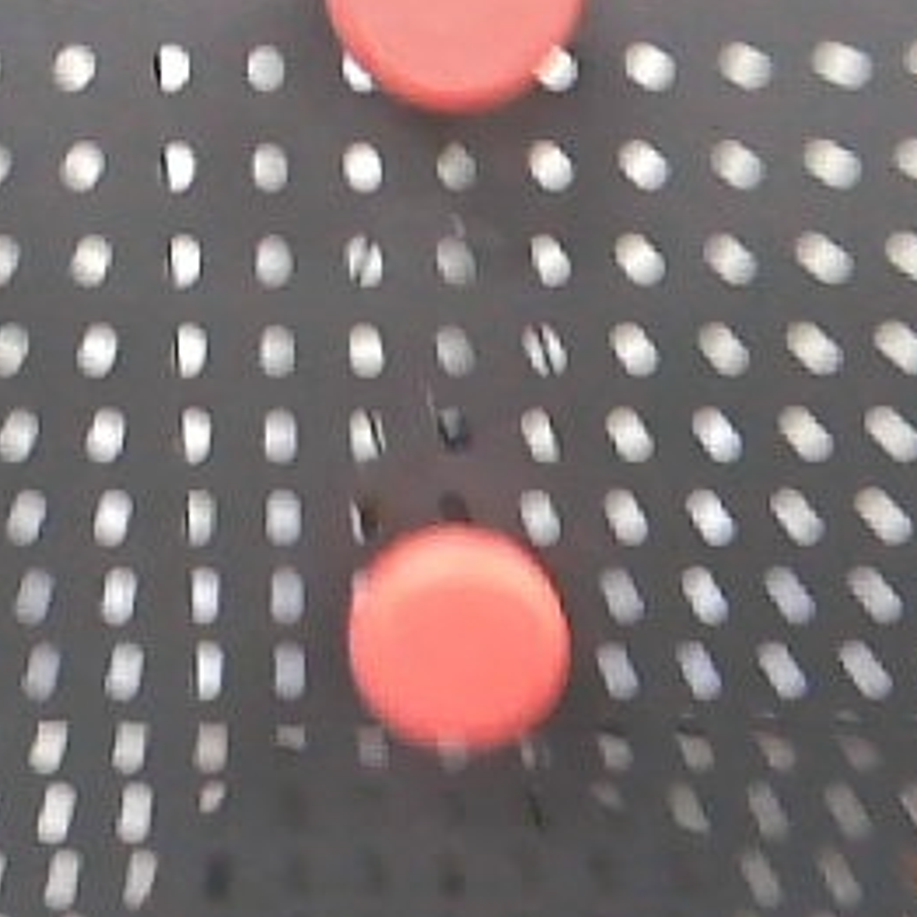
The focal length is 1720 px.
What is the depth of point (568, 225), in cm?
29.5
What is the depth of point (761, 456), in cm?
31.2
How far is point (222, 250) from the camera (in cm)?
29.8
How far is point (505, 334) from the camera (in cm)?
30.3
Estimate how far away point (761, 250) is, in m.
0.297
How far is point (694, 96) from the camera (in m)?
0.286
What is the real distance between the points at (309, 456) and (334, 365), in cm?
1.8
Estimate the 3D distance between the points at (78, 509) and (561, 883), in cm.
12.3
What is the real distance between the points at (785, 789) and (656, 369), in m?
0.090
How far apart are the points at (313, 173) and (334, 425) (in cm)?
4.4
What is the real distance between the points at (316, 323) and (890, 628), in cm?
12.2
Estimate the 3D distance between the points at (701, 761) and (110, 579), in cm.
12.0
